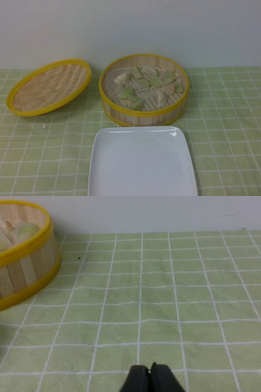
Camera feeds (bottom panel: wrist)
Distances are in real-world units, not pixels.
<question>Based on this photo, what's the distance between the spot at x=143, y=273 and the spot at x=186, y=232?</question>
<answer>roughly 6.5 inches</answer>
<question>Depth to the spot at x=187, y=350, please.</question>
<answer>roughly 13.5 inches</answer>
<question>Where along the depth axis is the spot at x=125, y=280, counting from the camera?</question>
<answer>roughly 18.5 inches</answer>
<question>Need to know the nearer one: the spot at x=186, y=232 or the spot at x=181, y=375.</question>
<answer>the spot at x=181, y=375</answer>
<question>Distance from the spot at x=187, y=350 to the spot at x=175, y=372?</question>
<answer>roughly 1.4 inches</answer>
